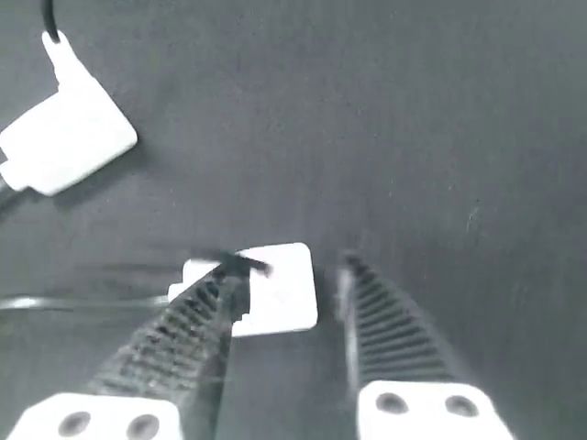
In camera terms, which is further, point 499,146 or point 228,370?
point 499,146

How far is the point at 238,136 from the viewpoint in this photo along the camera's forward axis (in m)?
0.197

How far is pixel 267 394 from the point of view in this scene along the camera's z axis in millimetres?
165

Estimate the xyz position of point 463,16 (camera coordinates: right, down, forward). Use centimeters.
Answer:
(8.8, -9.9, 21.0)

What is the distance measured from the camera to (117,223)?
0.612 ft

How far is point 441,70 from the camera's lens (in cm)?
20.2

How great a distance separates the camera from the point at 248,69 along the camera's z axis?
20.6cm

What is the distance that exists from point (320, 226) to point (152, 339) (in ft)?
0.342

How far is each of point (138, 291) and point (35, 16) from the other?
161 mm

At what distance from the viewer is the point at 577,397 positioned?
0.162 m

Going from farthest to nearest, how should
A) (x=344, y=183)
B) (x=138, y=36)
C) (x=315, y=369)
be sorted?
1. (x=138, y=36)
2. (x=344, y=183)
3. (x=315, y=369)

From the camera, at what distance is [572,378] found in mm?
164

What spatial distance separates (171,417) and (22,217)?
15.7 centimetres

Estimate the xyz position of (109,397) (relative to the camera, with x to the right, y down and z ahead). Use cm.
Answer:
(-3.2, 3.3, 7.5)

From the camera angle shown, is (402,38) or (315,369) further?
(402,38)

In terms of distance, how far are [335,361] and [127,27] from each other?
7.55 inches

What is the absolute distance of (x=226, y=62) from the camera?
208 mm

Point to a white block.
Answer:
[283,290]
